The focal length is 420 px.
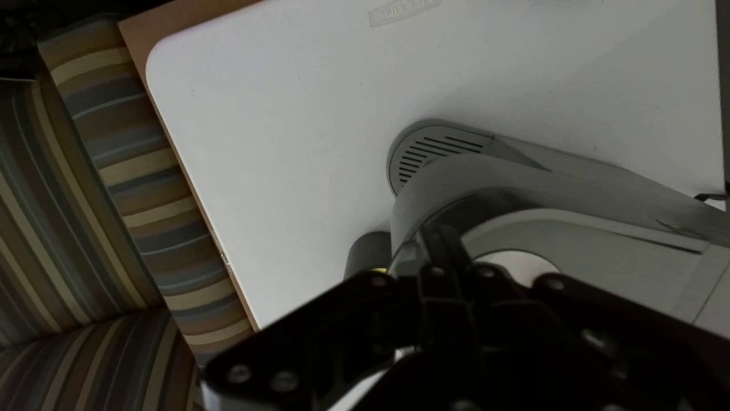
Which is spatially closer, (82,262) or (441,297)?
(441,297)

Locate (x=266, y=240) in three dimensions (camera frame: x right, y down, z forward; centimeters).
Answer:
(-12.6, 4.2, 53.8)

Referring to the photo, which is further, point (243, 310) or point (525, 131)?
point (243, 310)

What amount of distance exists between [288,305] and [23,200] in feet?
1.991

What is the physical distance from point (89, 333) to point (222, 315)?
0.394 meters

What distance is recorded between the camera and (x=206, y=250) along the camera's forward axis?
614mm

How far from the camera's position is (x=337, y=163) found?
1.642 feet

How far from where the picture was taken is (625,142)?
1.589 feet

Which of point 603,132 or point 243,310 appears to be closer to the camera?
point 603,132

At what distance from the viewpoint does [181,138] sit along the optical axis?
49.7cm

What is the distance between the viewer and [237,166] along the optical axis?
0.506 metres

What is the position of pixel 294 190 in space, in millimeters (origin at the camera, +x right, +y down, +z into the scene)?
(-86, -21, 514)

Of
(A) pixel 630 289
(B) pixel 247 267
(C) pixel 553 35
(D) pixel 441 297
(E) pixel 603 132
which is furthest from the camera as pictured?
(B) pixel 247 267

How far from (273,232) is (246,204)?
48 millimetres

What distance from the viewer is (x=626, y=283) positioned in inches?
8.63

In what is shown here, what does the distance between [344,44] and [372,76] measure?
0.146 feet

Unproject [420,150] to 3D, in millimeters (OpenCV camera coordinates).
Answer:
(63, -64, 474)

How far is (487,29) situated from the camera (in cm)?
44.6

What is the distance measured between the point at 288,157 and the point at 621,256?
0.372 meters

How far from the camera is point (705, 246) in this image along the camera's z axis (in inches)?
8.22

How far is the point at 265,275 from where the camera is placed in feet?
1.820

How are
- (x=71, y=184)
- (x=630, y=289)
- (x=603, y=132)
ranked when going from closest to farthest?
(x=630, y=289) → (x=603, y=132) → (x=71, y=184)

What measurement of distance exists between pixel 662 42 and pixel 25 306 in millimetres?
1171
